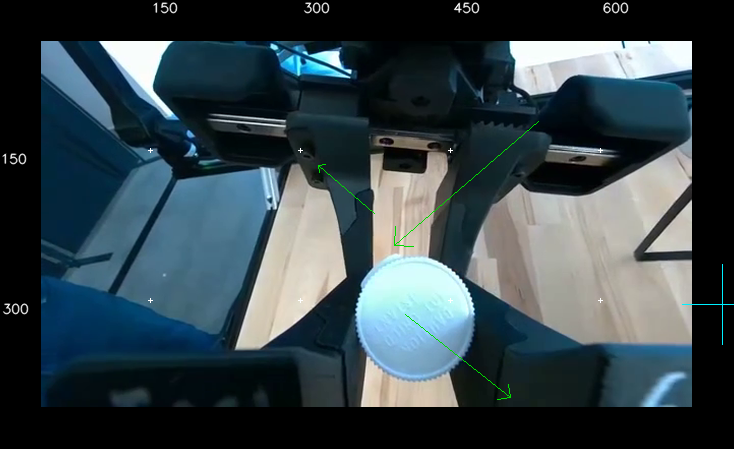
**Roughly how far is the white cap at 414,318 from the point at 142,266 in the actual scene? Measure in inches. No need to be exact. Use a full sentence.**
The 3D distance between the white cap at 414,318 and the point at 142,266 comes to 88 inches.

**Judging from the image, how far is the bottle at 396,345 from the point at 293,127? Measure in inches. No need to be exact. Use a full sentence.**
A straight line from the bottle at 396,345 to the point at 293,127 would be 4 inches long.

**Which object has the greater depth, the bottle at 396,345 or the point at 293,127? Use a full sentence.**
Measured from the camera, the farther of the bottle at 396,345 and the point at 293,127 is the point at 293,127.

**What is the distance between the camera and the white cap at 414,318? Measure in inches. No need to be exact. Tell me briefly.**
The white cap at 414,318 sits 3 inches from the camera.

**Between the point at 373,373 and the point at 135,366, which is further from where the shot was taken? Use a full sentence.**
In terms of distance to the camera, between the point at 135,366 and the point at 373,373 the larger belongs to the point at 373,373.

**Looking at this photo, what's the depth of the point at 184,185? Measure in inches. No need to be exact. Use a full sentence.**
The photo places the point at 184,185 at a depth of 86 inches.

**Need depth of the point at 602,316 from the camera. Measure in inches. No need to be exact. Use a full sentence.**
Along the camera's viewing axis, the point at 602,316 is 14 inches out.

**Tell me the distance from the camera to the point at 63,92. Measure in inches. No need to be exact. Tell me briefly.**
The point at 63,92 sits 74 inches from the camera.

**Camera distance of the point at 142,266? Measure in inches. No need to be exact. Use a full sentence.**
The photo places the point at 142,266 at a depth of 73 inches.

